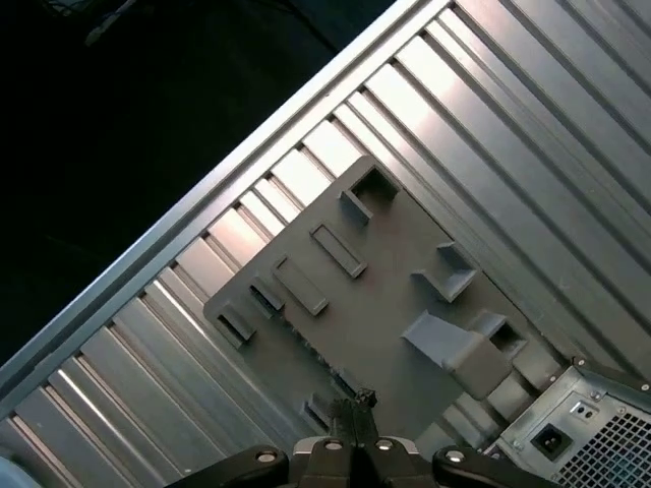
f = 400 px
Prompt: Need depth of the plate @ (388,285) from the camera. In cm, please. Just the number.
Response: 35.9

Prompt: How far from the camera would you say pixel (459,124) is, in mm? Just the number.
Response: 371

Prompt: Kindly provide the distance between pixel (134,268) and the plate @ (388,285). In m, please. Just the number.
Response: 0.231

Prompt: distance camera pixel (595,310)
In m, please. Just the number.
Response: 0.368

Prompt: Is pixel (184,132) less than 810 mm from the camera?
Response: no

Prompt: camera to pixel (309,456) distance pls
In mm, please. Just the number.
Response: 116

